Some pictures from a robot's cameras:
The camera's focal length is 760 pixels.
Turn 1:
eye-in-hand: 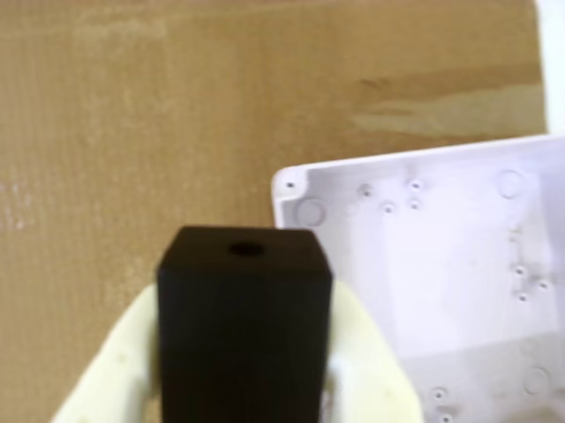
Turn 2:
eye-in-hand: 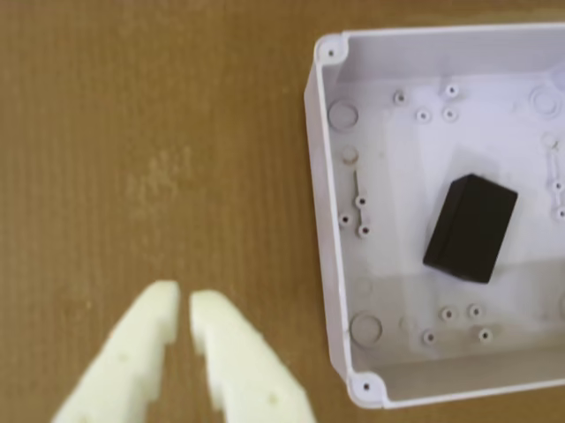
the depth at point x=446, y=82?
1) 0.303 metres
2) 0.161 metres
1)
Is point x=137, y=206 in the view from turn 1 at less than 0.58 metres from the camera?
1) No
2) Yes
2)
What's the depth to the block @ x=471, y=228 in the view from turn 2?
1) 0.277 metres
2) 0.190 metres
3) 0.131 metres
1)
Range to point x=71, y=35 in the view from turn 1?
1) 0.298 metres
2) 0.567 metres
1)
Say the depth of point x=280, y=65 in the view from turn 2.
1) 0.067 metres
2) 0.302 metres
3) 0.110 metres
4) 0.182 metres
2)
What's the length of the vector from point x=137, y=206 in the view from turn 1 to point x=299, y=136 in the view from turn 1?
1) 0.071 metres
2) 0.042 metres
1)
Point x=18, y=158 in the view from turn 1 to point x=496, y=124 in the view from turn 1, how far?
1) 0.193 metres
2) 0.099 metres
1)
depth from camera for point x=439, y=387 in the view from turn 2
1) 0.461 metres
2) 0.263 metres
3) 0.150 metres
2)
